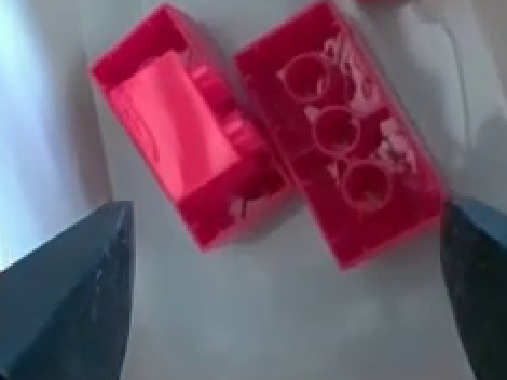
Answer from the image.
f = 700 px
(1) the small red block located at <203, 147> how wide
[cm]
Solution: 2.9 centimeters.
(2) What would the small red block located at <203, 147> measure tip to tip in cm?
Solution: 6.2 centimeters.
